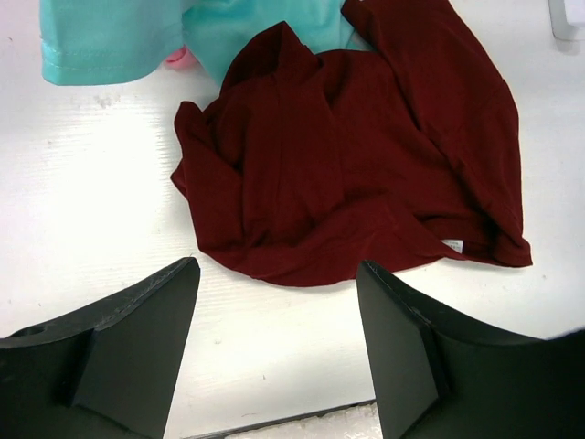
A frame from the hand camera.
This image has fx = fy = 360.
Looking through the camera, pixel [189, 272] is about 0.14 m away.
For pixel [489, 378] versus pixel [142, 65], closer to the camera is pixel [489, 378].
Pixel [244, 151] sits 0.30 m from the camera.
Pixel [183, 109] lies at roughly 0.29 m from the camera.
